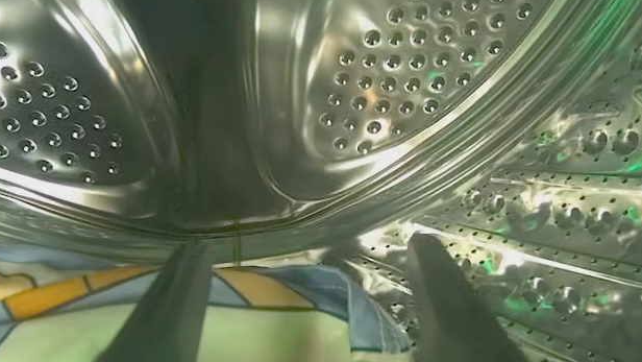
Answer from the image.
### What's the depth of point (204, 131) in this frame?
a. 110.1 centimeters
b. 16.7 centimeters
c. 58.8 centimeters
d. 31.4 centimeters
d

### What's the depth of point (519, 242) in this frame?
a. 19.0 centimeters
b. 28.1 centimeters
b

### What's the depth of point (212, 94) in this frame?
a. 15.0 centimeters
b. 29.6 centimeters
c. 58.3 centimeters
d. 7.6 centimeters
b

